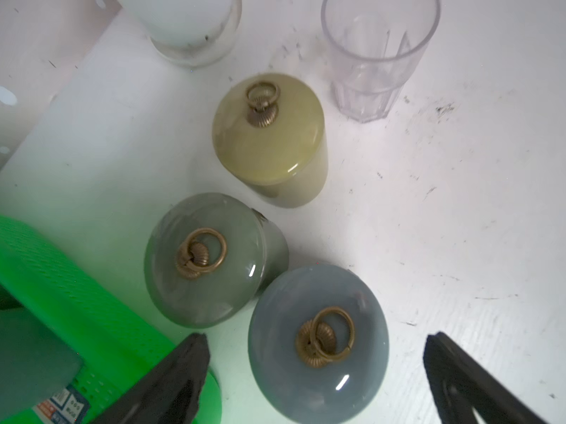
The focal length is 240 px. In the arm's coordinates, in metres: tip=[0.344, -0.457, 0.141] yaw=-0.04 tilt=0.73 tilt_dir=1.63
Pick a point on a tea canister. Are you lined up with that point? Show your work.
Tea canister: pixel (268, 124)
Going straight down, the gripper lands at: (322, 326)
Offset right in the picture ≈ -0.032 m
Offset up in the picture ≈ 0.111 m
Picture right, in the arm's axes = (cos(yaw), sin(yaw)) = (cos(-0.04), sin(-0.04)) = (0.999, -0.040)
Picture up, in the arm's axes = (-sin(yaw), cos(yaw)) = (0.040, 0.999)
Move = offset right * picture right + offset up * picture up = -0.032 * (0.999, -0.040) + 0.111 * (0.040, 0.999) = (-0.028, 0.112) m
New position = tip + move = (0.344, -0.457) + (-0.028, 0.112) = (0.316, -0.345) m
Distance to move = sqrt((-0.028)^2 + 0.112^2) = 0.115 m
Lined up (within 0.02 m)? 0.115 >= 0.02, so no
